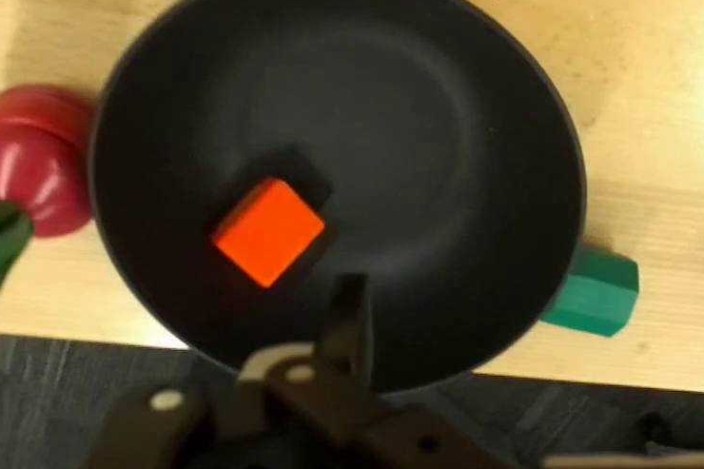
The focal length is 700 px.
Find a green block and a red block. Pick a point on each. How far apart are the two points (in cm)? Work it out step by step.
Green block: at (595, 292), depth ≈ 30.6 cm
Red block: at (269, 231), depth ≈ 28.5 cm
Gap in the image plane ≈ 14.0 cm
Depth gap = 30.6 - 28.5 = 2.1 cm
Straight-line distance = √(gap in the image plane² + depth gap²) = √(14.0² + 2.1²) = 14.2 cm
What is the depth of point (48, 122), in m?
0.250
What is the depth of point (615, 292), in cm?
30.7
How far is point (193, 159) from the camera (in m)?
0.276
